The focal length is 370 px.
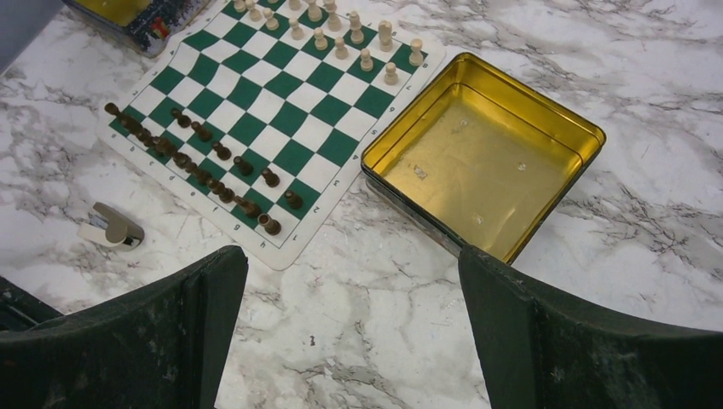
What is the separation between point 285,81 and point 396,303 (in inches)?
11.92

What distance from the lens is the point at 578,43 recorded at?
44.2cm

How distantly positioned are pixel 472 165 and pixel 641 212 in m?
0.170

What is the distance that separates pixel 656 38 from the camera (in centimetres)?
43.2

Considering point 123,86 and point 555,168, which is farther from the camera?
point 123,86

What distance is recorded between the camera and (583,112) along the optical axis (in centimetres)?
40.9

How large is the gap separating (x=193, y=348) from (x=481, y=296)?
0.090 metres

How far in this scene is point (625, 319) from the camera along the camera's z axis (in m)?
0.075

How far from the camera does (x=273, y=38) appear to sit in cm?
49.4

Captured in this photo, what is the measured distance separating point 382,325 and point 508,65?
0.335m

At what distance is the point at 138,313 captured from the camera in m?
0.081

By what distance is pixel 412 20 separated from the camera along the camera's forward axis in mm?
481

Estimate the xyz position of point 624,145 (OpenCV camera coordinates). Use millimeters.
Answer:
(278, -66, 390)

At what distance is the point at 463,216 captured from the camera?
37.8cm

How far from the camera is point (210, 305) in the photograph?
11.5cm

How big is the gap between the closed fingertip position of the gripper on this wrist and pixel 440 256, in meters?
0.238

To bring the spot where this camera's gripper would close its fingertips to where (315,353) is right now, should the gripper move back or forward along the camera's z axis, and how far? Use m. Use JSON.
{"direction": "forward", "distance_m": 0.203}

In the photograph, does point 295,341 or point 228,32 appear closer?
point 295,341

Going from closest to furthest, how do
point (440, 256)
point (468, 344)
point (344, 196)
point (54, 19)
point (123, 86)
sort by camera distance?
1. point (468, 344)
2. point (440, 256)
3. point (344, 196)
4. point (123, 86)
5. point (54, 19)

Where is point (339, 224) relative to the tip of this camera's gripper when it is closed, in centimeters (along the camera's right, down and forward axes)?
(-2.0, 0.0, 24.5)

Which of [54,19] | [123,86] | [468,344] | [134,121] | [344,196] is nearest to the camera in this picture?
[468,344]

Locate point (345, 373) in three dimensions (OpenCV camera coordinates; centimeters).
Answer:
(-1.7, 15.5, 34.3)

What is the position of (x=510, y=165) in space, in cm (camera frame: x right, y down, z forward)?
(15.6, -4.4, 39.2)

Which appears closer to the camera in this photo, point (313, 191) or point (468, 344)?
point (468, 344)

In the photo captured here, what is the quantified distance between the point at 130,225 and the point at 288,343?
21.6 cm

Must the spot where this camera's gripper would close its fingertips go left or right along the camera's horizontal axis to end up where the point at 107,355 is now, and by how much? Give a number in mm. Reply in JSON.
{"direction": "left", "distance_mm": 44}

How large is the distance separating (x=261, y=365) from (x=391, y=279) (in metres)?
0.150
